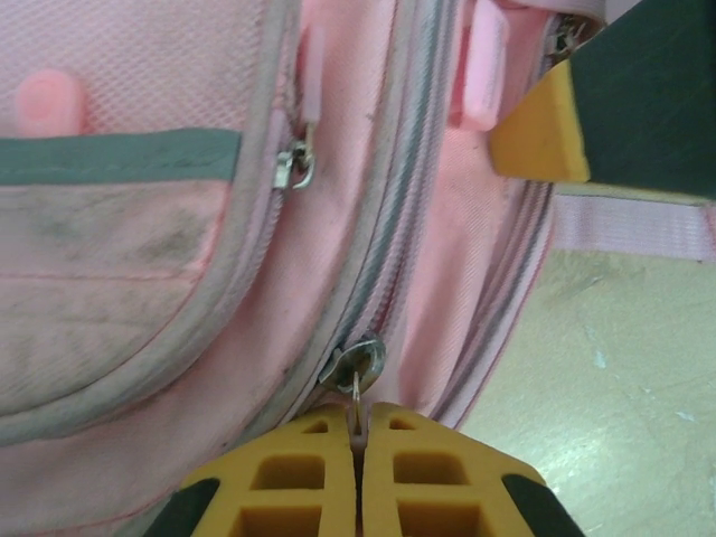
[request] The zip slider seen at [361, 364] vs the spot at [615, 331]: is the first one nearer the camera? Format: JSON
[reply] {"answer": true}
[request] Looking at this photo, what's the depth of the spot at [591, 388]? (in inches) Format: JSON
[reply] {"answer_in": 7.4}
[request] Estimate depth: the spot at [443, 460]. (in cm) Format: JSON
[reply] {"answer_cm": 7.2}
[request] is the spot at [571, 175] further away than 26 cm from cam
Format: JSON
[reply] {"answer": false}
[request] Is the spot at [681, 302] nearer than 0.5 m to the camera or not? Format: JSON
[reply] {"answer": true}
